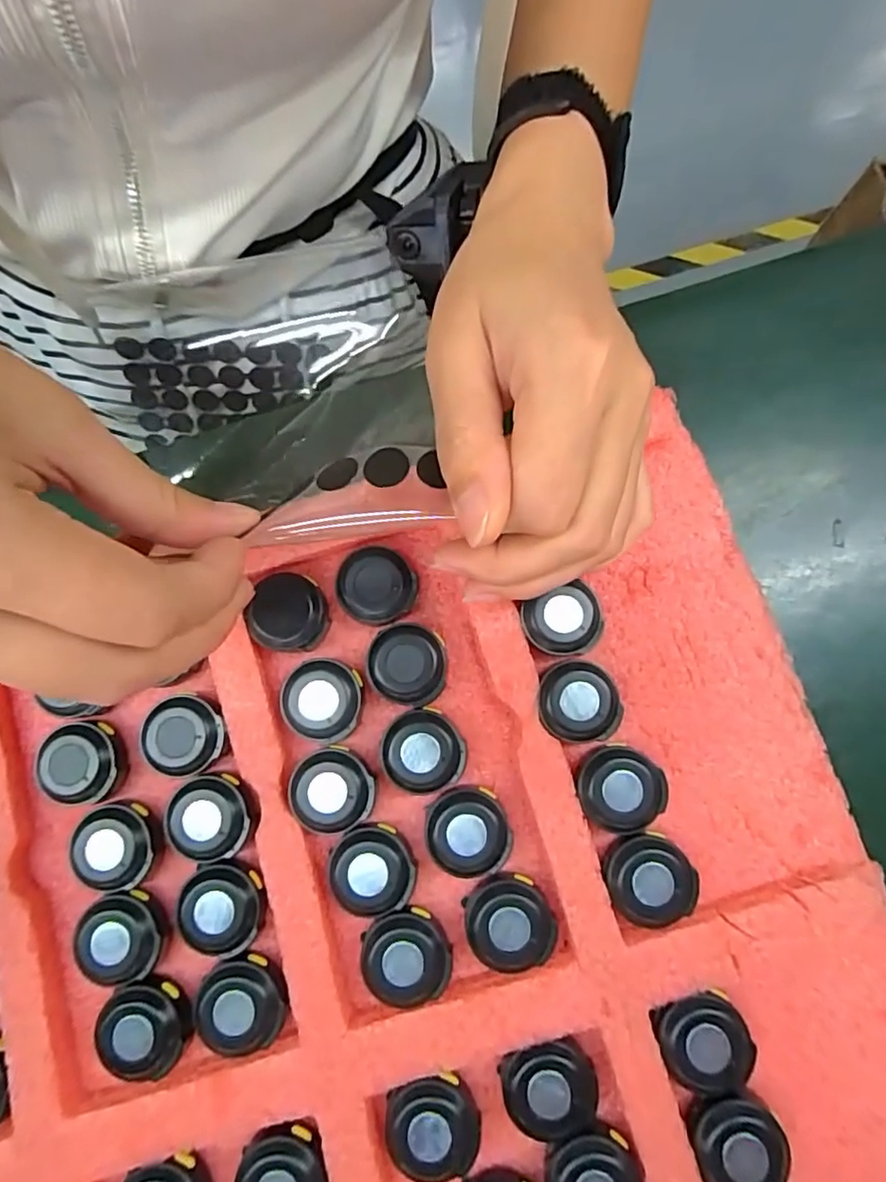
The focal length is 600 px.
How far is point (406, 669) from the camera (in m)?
0.219
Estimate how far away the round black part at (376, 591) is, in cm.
22.8
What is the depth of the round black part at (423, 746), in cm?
21.8
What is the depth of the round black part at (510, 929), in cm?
20.8
